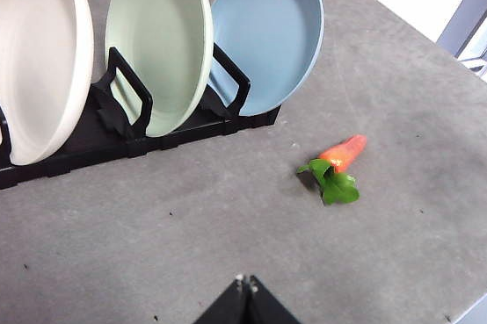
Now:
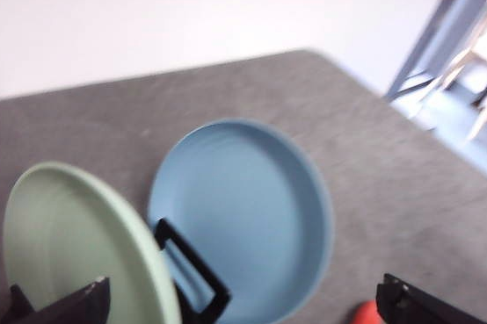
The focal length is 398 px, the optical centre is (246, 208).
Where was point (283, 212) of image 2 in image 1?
[293, 24]
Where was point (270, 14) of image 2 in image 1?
out of view
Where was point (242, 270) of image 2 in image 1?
[260, 74]
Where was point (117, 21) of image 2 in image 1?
out of view
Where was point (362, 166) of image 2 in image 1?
[378, 65]
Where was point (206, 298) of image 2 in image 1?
[233, 92]
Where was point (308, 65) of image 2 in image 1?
out of view
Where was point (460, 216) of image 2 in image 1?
[460, 110]
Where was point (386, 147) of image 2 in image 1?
[404, 57]
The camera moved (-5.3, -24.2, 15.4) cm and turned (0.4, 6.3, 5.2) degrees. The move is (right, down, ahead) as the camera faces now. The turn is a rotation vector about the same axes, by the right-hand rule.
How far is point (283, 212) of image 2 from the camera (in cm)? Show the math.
In image 1: (293, 24)
Lens distortion: small
Corrected for the turn = (293, 24) rotated by (-0.4, -6.3, -5.2) degrees = (232, 27)
Disparity in y = 27 - 212 = -185 px
Pixels from centre = 27 - 208 = -181 px
Depth = (focal length × move down - pixels from centre × move ahead) / disparity = (398 × (-24.2) - (-181) × 15.4) / (-185) = (-9631.6 - (-2787.4)) / (-185) = -6844.2 / (-185) = 37.0 cm
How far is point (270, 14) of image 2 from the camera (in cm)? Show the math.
In image 1: out of view, so can't triangulate
Estimated depth ≈ 82.4 cm
